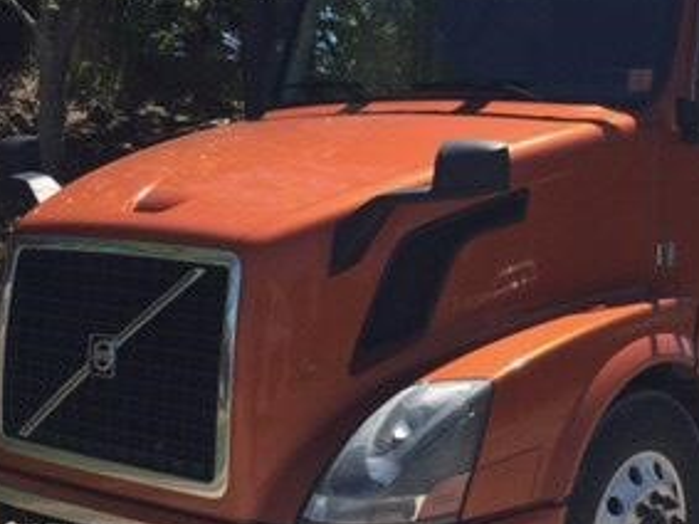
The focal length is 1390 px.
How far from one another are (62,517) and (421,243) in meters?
1.42

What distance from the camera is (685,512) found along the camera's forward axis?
15.2 ft

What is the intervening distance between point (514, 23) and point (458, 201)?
113cm

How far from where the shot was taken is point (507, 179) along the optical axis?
4.18 meters

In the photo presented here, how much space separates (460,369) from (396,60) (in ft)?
5.57

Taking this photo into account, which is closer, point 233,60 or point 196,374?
point 196,374

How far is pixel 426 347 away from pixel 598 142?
3.14 feet

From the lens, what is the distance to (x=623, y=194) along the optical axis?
4570 millimetres

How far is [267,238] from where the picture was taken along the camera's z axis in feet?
13.0

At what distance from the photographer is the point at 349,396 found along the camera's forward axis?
13.2 ft

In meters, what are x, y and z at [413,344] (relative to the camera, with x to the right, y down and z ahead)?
(0.19, 0.24, 4.08)

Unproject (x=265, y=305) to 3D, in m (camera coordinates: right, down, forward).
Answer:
(-0.23, 0.12, 3.95)

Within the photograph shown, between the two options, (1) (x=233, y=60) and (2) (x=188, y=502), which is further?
(1) (x=233, y=60)

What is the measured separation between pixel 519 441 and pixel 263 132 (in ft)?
5.48

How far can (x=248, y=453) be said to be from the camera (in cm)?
396

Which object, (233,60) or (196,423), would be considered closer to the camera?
(196,423)

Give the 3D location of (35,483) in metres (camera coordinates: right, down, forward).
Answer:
(-0.99, 0.70, 4.55)

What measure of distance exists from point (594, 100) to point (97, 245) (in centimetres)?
171

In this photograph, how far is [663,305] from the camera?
4542 millimetres

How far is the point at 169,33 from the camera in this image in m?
12.4

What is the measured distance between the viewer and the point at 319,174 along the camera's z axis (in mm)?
4345
